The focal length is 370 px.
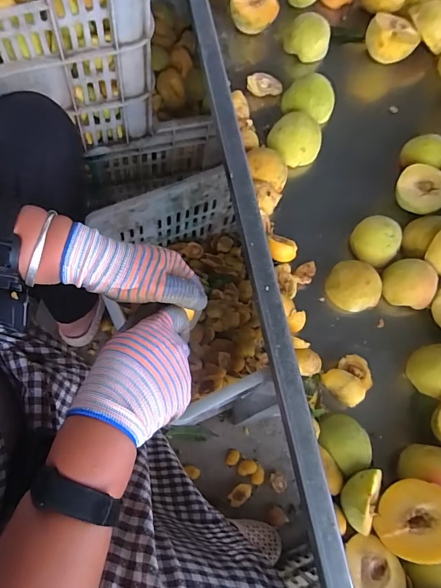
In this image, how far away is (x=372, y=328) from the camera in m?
0.440

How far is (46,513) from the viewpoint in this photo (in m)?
0.223

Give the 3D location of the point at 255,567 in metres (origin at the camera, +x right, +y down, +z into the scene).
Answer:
(0.034, 0.252, 0.308)

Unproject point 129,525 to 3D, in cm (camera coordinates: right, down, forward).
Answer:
(-7.7, 19.8, 27.8)

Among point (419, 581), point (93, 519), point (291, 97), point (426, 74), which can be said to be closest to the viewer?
point (93, 519)

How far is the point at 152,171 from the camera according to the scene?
787 mm

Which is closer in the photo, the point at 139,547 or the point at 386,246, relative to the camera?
the point at 139,547

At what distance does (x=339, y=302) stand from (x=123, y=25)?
422mm

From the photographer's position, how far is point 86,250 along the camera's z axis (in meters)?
0.334

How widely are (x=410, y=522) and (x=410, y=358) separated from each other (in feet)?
0.543

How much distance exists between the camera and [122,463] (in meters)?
0.254

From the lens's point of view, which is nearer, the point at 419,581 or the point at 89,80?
the point at 419,581

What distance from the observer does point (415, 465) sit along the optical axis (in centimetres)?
35.4

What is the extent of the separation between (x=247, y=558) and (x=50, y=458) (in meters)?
0.211

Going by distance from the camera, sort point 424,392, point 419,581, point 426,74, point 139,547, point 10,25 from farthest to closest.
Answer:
point 426,74
point 10,25
point 424,392
point 419,581
point 139,547

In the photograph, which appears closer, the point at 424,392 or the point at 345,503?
the point at 345,503

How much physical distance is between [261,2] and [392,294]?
42.5 centimetres

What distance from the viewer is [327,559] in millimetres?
279

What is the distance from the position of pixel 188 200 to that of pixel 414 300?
395mm

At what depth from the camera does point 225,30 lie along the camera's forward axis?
23.87 inches

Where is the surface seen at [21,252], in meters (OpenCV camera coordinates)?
(-0.175, -0.034, 0.317)

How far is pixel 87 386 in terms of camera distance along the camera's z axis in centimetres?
28.0
